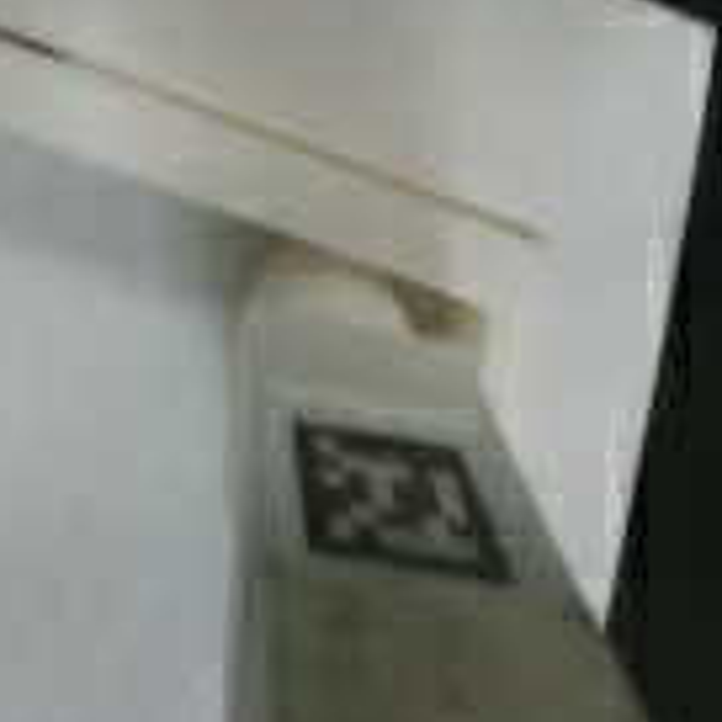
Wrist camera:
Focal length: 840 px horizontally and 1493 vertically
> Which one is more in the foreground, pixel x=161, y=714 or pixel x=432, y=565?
Pixel x=432, y=565
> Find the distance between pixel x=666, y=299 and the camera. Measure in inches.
5.0 inches
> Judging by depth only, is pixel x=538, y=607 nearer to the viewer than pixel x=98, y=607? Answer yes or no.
Yes
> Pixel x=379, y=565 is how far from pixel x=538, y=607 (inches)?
0.6 inches
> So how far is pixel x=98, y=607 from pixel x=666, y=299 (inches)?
3.9 inches
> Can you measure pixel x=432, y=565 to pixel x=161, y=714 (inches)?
3.7 inches
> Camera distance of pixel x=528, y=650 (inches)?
2.7 inches
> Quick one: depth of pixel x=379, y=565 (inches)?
2.9 inches
